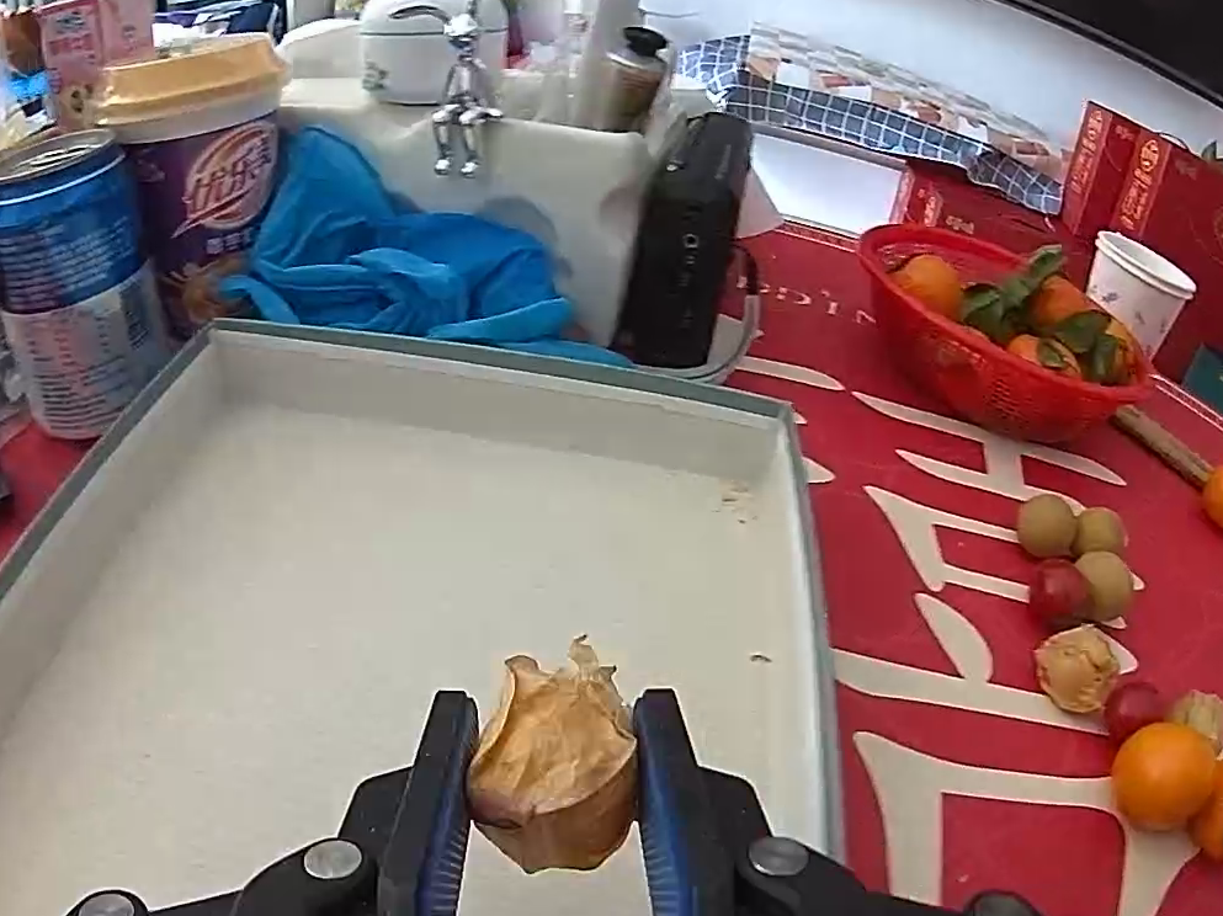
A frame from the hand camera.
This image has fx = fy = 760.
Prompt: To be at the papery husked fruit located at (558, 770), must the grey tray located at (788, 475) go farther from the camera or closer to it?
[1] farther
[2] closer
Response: [2]

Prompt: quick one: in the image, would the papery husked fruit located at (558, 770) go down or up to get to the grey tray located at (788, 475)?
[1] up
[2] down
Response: [1]

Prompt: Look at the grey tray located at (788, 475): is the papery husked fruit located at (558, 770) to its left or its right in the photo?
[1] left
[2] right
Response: [1]

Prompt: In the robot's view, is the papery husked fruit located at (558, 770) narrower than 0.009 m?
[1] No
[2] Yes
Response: [1]

